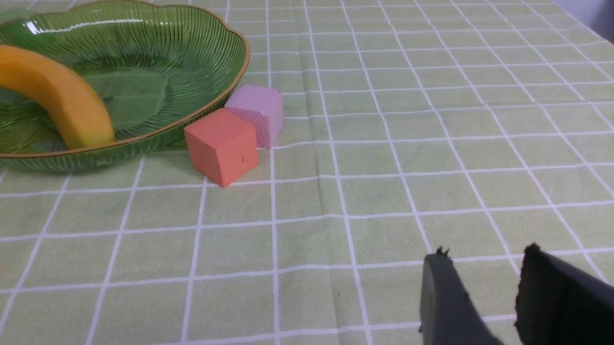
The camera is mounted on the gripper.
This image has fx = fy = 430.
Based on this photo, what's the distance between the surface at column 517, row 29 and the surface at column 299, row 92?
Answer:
32.0 cm
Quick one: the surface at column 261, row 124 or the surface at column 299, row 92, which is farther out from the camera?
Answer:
The surface at column 299, row 92
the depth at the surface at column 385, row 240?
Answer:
29.7 cm
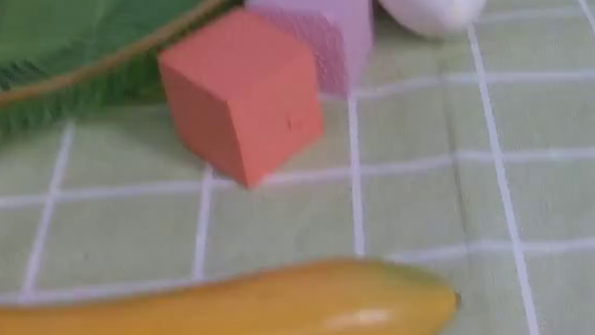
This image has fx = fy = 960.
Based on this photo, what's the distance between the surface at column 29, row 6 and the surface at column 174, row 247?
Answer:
15.7 cm
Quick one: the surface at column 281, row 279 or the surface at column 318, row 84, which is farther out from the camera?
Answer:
The surface at column 318, row 84
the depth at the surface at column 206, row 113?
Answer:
33.0 cm
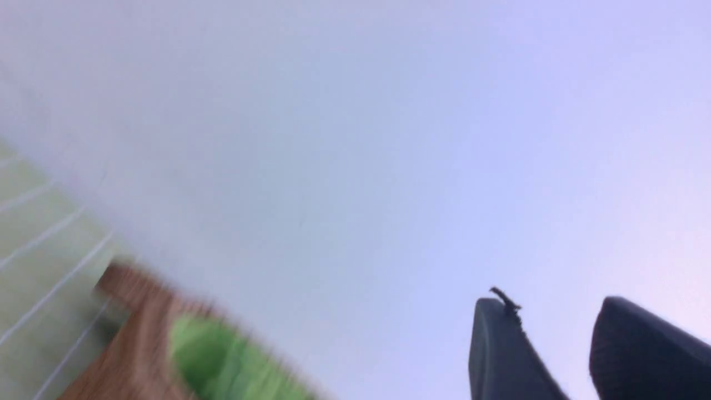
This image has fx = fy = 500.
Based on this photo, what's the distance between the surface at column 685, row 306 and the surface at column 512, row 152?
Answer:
36.2 cm
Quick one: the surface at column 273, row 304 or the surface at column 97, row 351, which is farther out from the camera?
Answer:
The surface at column 273, row 304
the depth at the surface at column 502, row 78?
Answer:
62.6 cm
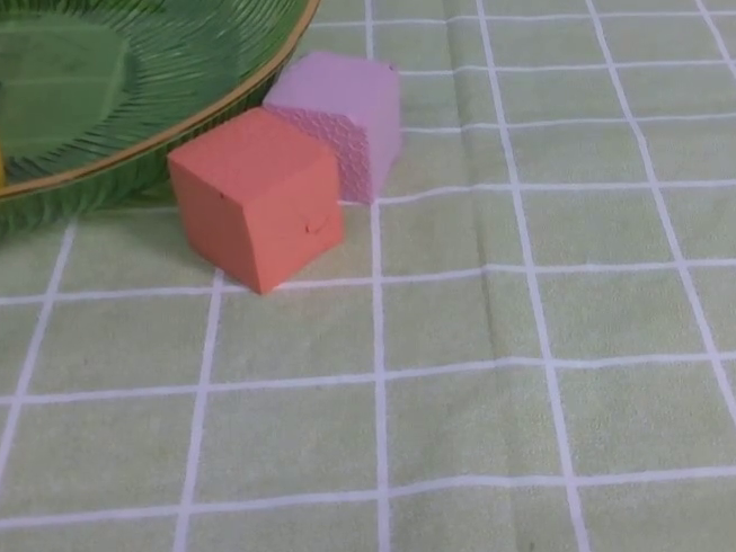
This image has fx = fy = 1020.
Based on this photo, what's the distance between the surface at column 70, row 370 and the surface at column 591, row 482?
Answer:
15.6 cm
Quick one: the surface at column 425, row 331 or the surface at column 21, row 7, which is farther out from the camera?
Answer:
The surface at column 21, row 7
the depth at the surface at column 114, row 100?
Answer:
41.7 cm
